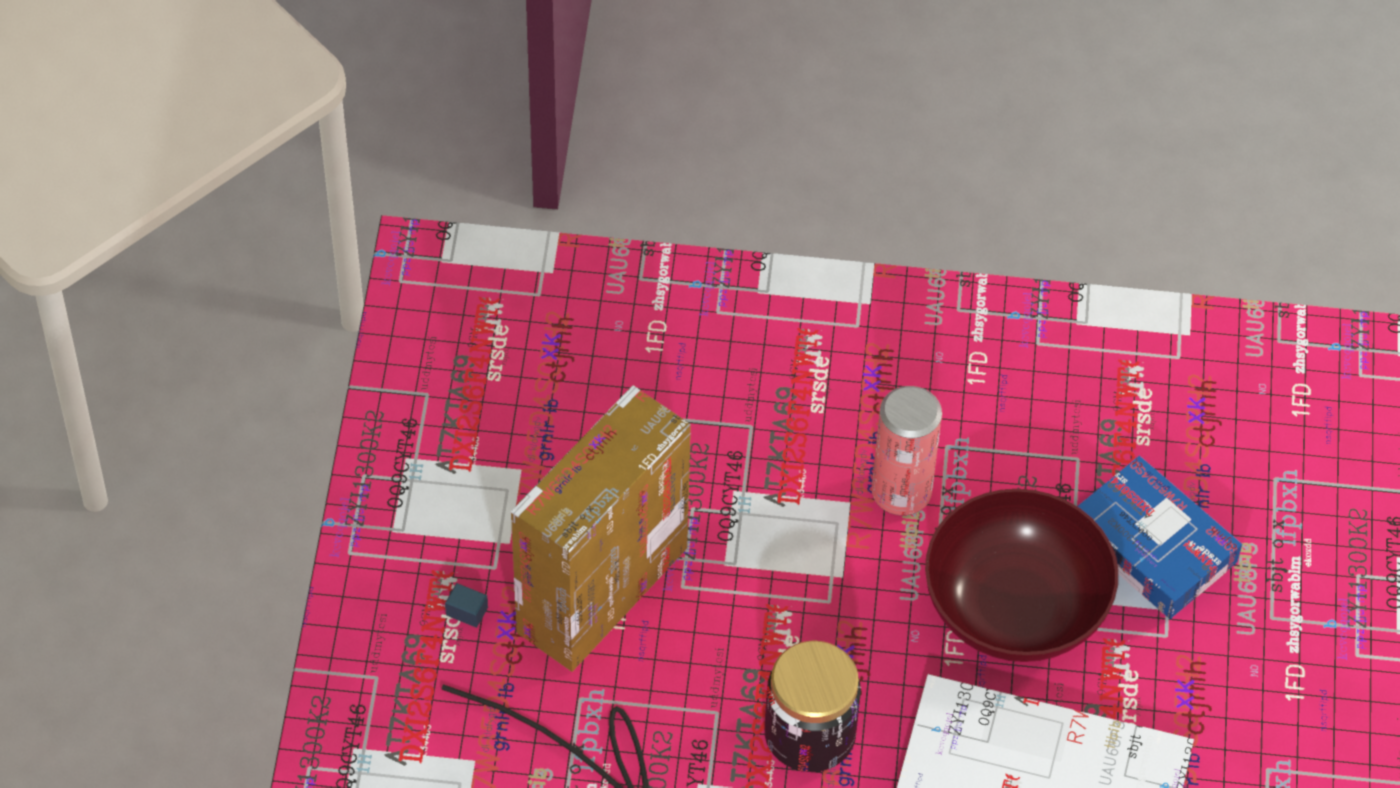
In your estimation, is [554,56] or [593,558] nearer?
[593,558]

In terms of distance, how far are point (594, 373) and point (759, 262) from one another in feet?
0.639

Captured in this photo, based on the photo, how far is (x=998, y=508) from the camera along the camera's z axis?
3.223m

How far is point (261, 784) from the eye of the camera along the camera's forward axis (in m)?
4.065

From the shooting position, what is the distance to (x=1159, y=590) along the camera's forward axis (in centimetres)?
319.1

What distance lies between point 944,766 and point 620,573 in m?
0.317

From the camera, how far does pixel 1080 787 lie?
309.2 centimetres

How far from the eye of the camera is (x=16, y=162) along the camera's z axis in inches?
155.74

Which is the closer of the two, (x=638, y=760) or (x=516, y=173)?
(x=638, y=760)

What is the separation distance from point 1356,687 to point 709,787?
56.3cm

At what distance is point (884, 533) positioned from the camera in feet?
10.669

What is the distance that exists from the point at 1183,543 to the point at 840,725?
369 mm

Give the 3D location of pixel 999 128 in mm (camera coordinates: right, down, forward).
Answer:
(370, -328, 4583)

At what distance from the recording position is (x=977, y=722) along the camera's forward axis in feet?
10.251

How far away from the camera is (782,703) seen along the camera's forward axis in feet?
9.994

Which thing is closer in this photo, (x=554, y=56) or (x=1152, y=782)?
(x=1152, y=782)

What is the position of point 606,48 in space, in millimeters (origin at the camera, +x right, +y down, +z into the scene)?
(-117, -433, 4643)
